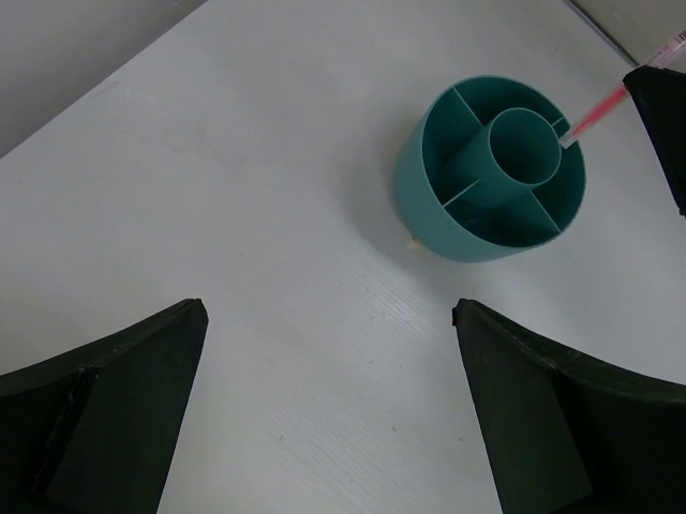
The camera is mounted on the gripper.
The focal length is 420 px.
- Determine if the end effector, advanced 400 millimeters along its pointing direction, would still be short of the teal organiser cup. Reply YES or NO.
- NO
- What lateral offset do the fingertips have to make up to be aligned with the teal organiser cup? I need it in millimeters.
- 118 millimeters right
